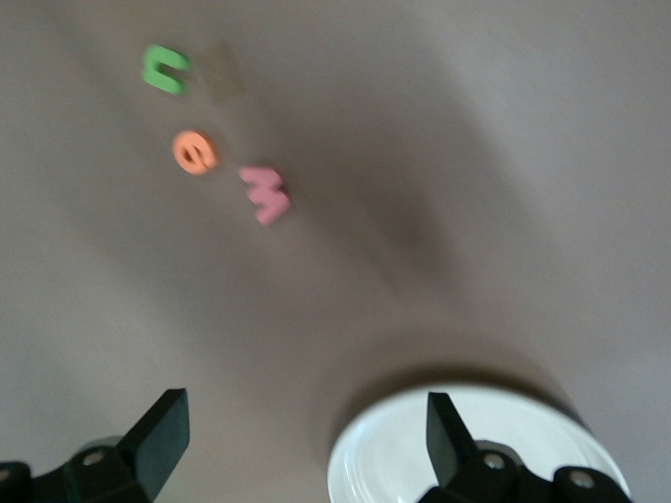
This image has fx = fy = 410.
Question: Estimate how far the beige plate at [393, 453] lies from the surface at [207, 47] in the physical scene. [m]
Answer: 0.298

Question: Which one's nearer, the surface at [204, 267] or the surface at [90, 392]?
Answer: surface at [204, 267]

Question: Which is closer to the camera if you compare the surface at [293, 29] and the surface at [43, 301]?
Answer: surface at [293, 29]

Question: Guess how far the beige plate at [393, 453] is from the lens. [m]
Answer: 0.295

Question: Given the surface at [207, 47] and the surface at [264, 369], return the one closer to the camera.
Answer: surface at [207, 47]

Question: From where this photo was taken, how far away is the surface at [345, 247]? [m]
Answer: 0.259

